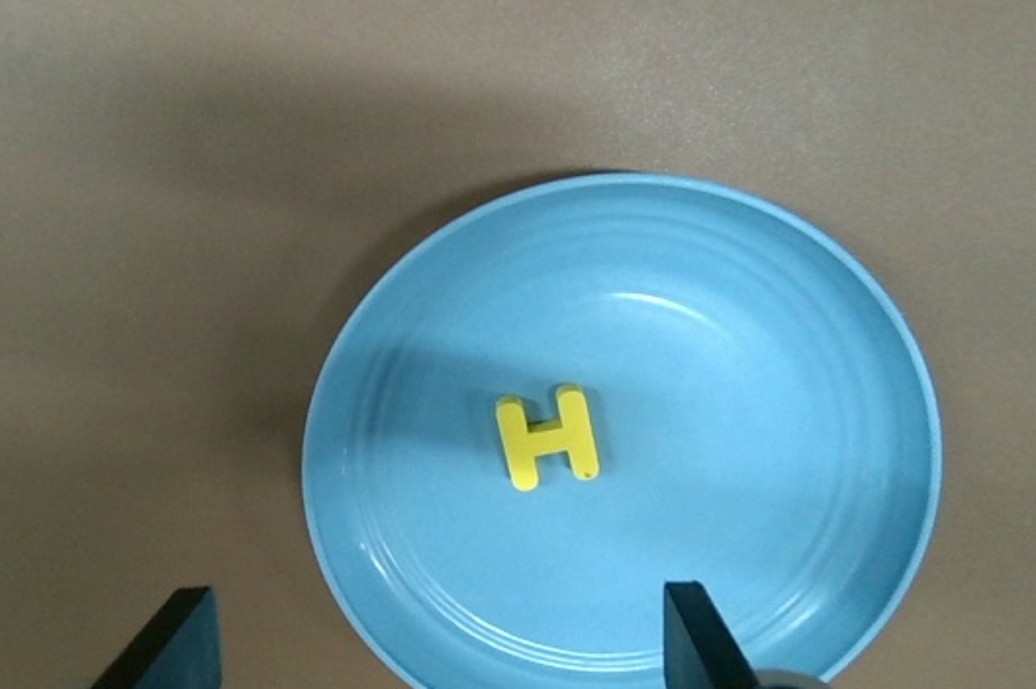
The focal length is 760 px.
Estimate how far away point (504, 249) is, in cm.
23.3
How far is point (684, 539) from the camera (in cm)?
26.0
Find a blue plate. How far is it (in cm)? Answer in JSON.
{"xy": [743, 355], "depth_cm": 24.4}
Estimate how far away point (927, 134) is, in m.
0.23
